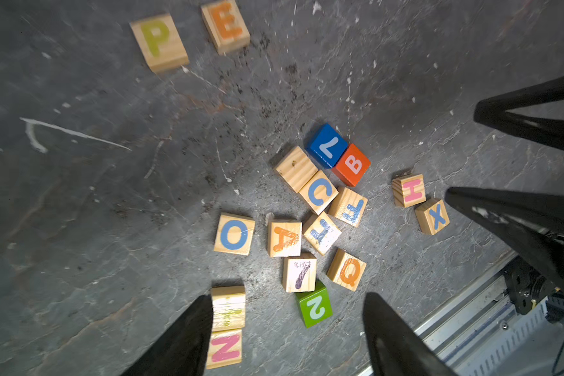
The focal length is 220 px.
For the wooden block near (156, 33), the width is 2.9 centimeters.
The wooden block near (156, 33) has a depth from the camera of 16.5 centimeters.
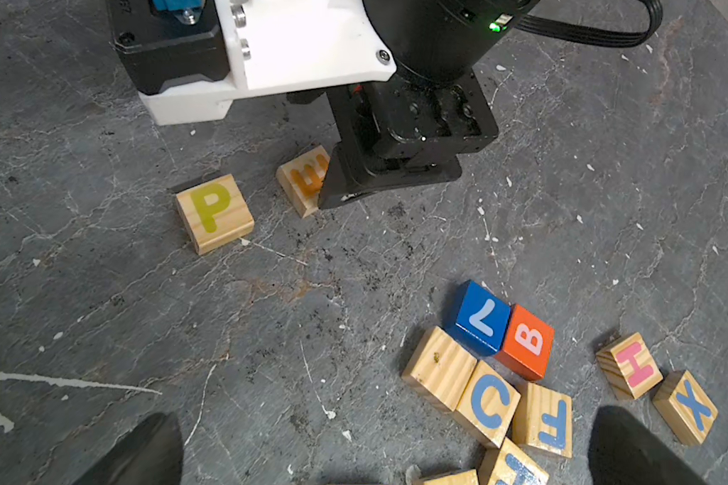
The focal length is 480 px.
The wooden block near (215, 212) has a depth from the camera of 24.5 centimeters.
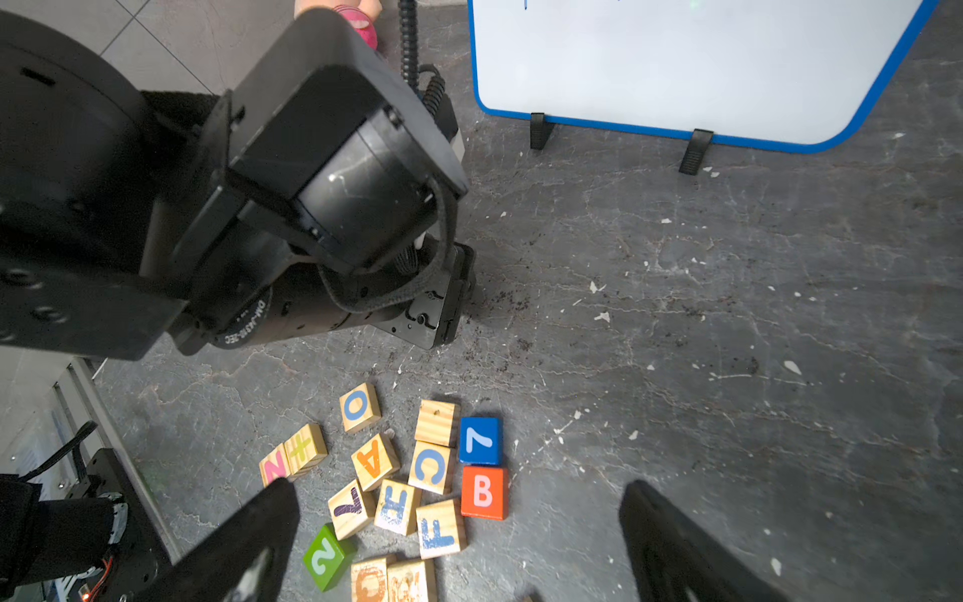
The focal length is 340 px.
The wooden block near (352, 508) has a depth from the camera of 26.1 centimeters.
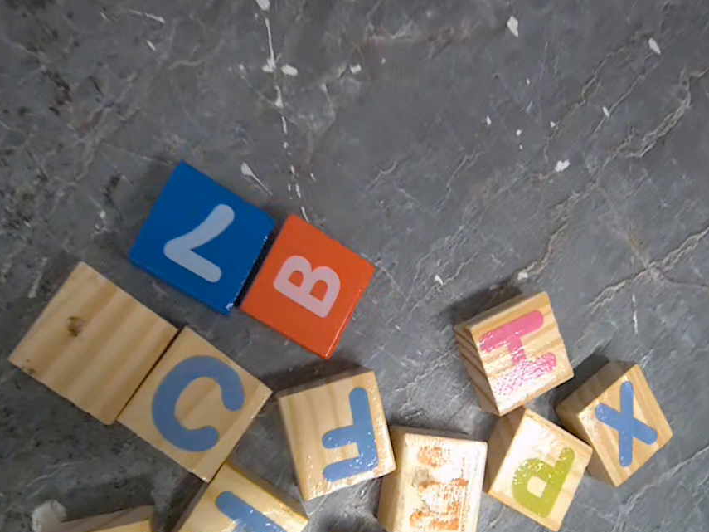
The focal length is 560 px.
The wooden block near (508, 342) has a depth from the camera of 17.9 centimeters.
